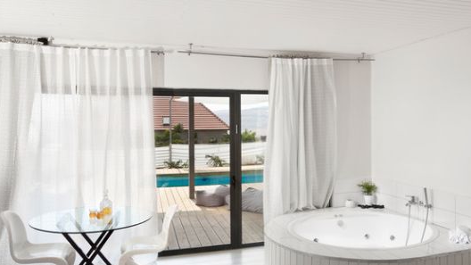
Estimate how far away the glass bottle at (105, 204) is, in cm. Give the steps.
Endpoints: (106, 189), (106, 223)
Actual size ≈ 30.7 cm
Size in pixels = 223 - 189 = 34 px
Focal length ≈ 430 px
Depth = focal length × actual size / size in pixels = 430 × 30.7 / 34 = 388.3 cm
